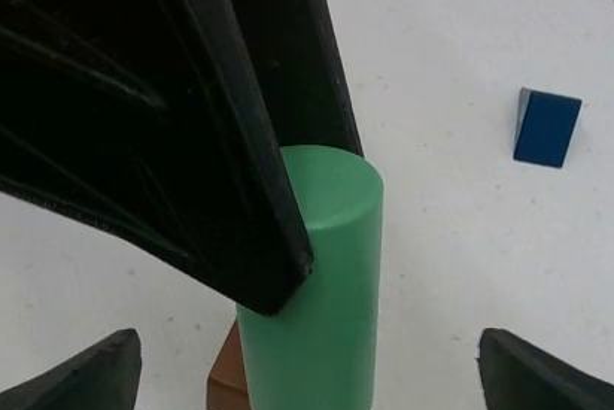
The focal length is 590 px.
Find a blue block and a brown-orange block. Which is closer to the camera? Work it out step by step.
Blue block: at (549, 127), depth ≈ 34.3 cm
Brown-orange block: at (230, 398), depth ≈ 24.9 cm
Compare the depths: 24.9 < 34.3
Closer to the camera: brown-orange block
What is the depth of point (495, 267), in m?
0.32
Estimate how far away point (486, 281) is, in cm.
31.4
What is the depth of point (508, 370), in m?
0.13
